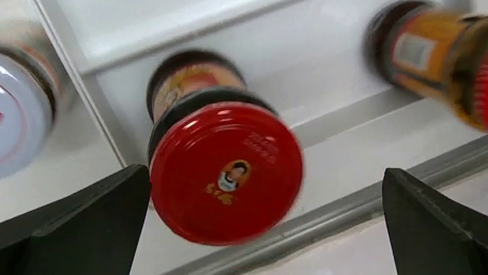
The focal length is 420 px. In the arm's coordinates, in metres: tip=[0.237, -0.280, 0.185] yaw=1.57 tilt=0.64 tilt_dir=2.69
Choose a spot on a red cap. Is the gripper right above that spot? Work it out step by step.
Red cap: pixel (228, 163)
Spot straight below the gripper: (247, 151)
Error right in the picture ≈ -0.007 m
Error up in the picture ≈ -0.004 m
Picture right, in the arm's axes = (cos(yaw), sin(yaw)) = (cos(1.57), sin(1.57)) = (0.001, 1.000)
Picture up, in the arm's axes = (-sin(yaw), cos(yaw)) = (-1.000, 0.001)
Move = error right × picture right + error up × picture up = -0.007 × (0.001, 1.000) + (-0.004) × (-1.000, 0.001) = (0.004, -0.007) m
New position = tip + move = (0.237, -0.280) + (0.004, -0.007) = (0.241, -0.287) m
Length of the move = √(0.004² + (-0.007)²) = 0.008 m
Lined up (within 0.02 m)? 0.008 < 0.02, so yes
